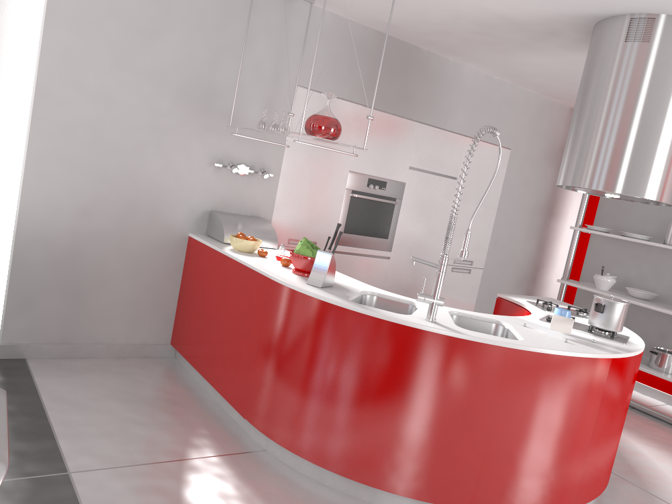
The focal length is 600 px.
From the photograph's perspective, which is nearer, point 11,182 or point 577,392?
point 577,392

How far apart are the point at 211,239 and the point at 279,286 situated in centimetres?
113

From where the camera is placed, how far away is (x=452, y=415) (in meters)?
2.63

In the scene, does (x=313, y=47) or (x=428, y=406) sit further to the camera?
(x=313, y=47)

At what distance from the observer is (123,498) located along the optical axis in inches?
94.9

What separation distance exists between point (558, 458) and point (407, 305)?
3.32 feet

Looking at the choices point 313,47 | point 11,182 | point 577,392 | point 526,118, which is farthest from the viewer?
point 526,118

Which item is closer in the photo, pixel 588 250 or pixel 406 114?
pixel 406 114

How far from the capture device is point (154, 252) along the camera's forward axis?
3938mm

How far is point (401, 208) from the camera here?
505 cm

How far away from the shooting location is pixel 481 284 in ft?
19.1

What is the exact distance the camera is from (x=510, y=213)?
5.84 metres

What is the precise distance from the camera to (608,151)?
324cm

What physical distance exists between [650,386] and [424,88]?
355 cm

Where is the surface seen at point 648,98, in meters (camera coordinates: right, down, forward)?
(1.65, -0.81, 3.15)

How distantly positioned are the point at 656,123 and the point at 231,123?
2.57 m

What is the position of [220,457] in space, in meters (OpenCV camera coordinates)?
(-0.56, 1.00, 2.90)

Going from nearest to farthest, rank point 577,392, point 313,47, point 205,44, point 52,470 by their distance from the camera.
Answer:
1. point 52,470
2. point 577,392
3. point 205,44
4. point 313,47

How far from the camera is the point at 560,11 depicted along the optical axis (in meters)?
3.36

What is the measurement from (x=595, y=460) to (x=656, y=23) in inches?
89.2

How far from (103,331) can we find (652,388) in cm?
491

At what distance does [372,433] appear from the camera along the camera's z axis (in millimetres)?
2696

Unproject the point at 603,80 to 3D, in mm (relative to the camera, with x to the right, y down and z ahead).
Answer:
(1474, -945, 3290)
